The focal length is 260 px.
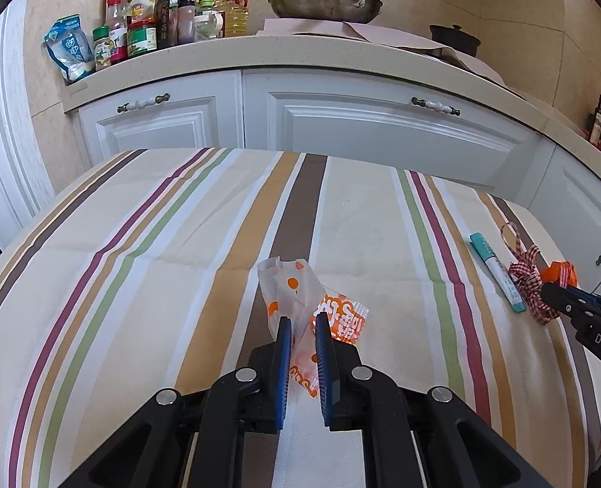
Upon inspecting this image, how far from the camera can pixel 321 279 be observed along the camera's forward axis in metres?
0.181

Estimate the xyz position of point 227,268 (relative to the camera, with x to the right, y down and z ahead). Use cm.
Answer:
(-5.4, 1.7, 18.6)

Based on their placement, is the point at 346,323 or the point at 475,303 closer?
the point at 346,323

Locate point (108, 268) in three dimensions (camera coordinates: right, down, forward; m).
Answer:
(-0.165, 0.019, 0.178)

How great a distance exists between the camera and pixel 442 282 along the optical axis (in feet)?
0.601

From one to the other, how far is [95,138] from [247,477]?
0.655m

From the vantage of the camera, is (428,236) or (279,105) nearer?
(428,236)

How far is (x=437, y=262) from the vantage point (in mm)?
200

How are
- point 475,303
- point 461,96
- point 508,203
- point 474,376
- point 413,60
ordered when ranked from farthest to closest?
point 461,96 → point 413,60 → point 508,203 → point 475,303 → point 474,376

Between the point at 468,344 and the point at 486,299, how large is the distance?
53 mm

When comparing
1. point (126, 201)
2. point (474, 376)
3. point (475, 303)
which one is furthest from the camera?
point (126, 201)

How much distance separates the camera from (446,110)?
1.415ft

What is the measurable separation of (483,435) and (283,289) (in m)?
0.096

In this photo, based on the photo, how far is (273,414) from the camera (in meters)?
0.062

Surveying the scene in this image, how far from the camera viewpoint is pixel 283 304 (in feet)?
0.376

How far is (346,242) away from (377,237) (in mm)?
30

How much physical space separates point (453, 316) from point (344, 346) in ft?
0.377

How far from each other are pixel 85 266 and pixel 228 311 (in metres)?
0.156

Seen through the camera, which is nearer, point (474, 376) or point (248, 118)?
point (474, 376)

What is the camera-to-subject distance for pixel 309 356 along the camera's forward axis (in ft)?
0.394

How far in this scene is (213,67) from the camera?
37.0 cm

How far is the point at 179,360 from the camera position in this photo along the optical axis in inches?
5.10

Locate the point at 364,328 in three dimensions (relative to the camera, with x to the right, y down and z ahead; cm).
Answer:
(4.0, 5.2, 15.3)
